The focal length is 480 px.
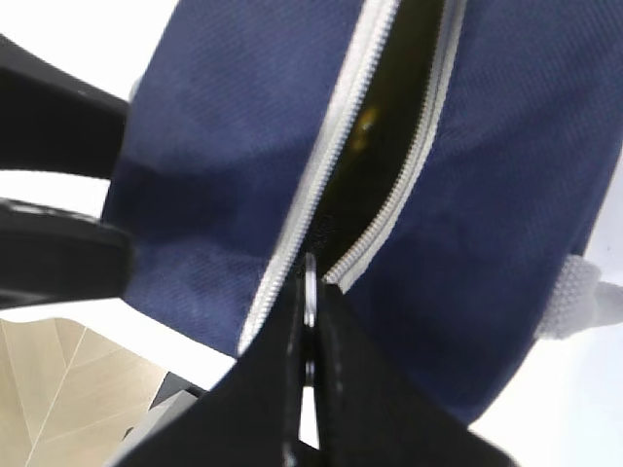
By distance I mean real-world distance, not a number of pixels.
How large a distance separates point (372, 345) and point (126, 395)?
122.3cm

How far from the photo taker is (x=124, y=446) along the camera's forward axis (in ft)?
2.968

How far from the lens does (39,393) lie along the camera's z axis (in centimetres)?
119.9

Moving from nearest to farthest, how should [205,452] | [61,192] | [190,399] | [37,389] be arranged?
1. [205,452]
2. [61,192]
3. [190,399]
4. [37,389]

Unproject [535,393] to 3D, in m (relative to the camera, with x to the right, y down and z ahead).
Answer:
(0.141, 0.113, 0.305)

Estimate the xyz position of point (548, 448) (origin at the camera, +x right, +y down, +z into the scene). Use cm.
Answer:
(14.6, 14.5, 30.0)

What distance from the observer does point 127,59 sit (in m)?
0.392

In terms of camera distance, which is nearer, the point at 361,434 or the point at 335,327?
the point at 361,434

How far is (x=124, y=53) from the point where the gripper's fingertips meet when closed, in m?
0.350

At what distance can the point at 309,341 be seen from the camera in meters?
0.108

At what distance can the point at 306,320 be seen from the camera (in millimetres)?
104

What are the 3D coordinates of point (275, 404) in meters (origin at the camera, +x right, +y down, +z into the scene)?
(-0.005, 0.027, 0.070)

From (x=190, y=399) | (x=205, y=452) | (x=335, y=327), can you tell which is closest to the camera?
(x=205, y=452)

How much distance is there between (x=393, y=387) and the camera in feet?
0.246

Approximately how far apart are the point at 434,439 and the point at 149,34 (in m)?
0.400

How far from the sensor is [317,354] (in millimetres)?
104

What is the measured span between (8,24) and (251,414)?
48.5cm

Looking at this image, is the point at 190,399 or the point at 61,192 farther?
the point at 190,399

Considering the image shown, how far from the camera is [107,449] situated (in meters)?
1.145

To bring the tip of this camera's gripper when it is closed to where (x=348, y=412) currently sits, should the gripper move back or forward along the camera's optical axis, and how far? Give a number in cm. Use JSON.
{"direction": "back", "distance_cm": 5.3}

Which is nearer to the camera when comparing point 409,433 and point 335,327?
point 409,433

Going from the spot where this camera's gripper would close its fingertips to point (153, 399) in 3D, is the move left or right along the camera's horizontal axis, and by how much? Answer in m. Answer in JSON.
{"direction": "left", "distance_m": 0.374}

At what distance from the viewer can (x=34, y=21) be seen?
1.368 feet

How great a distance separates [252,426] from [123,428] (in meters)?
1.259

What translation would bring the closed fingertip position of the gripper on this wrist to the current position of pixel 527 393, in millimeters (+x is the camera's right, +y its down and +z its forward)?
(137, 88, 185)

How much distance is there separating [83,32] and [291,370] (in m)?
0.415
